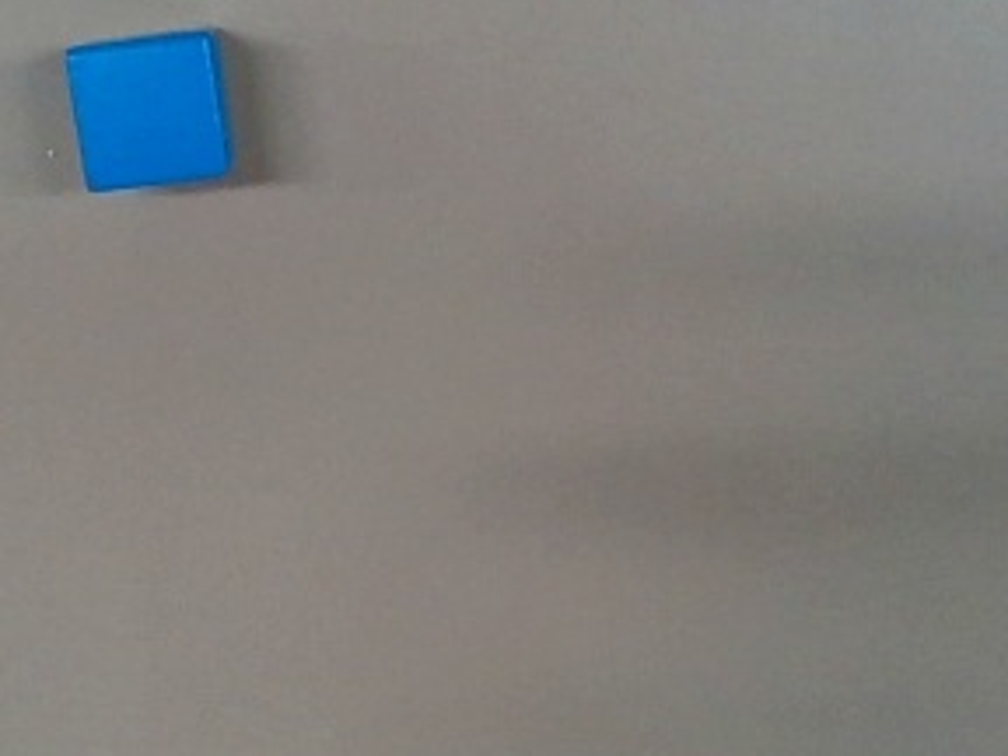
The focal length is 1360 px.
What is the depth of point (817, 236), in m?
0.53
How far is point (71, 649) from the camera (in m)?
0.57
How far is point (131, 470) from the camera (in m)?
0.55
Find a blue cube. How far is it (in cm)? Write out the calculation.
Pixel: (152, 110)
Opposite edges: (75, 122), (227, 103)
Apparent size = √((227 − 75)² + (122 − 103)²) = 153 px
Physical size ≈ 5.3 cm
Distance from the camera = focal length × physical size ÷ apparent size = 1360 × 5.3 ÷ 153 = 47.1 cm
